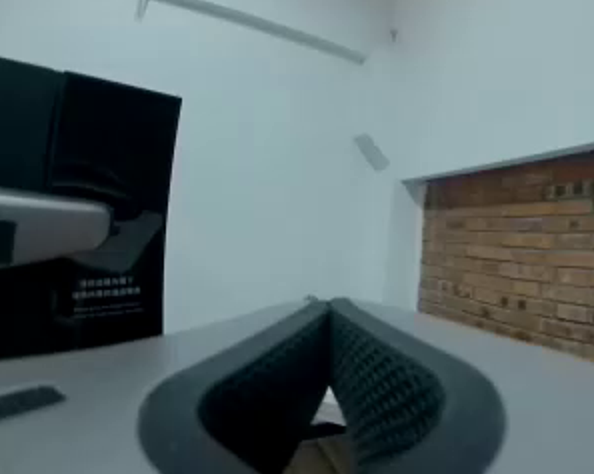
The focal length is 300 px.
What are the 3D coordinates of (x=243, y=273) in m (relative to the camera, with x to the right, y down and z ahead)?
(-0.245, 0.167, 1.414)

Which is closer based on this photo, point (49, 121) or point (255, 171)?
point (49, 121)

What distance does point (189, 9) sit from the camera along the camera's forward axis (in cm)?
119.4

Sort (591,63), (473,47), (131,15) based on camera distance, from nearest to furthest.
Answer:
(591,63) < (473,47) < (131,15)

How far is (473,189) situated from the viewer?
3.933 feet

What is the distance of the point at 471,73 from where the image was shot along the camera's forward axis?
1.004m

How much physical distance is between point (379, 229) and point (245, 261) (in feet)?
2.264

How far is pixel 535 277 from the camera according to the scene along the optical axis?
3.016 feet

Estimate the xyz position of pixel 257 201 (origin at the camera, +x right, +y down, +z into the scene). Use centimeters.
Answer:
(-18.7, -16.3, 140.8)

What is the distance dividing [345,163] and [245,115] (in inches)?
22.77

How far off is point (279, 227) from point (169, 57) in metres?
0.972

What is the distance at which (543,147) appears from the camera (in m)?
0.752

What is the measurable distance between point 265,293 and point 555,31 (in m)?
1.580

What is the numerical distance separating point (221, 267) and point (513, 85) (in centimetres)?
140.6

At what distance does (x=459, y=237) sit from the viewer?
127.7 centimetres

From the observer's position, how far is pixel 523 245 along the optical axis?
0.969 meters

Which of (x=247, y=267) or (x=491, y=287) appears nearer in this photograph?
(x=491, y=287)

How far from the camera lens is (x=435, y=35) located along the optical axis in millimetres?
1193

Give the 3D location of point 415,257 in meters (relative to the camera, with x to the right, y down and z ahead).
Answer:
(0.606, 0.122, 1.530)

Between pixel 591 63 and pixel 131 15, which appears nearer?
pixel 591 63

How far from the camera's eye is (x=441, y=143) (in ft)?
3.916

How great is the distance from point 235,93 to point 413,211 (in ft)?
3.570

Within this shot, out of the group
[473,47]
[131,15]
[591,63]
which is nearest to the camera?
[591,63]
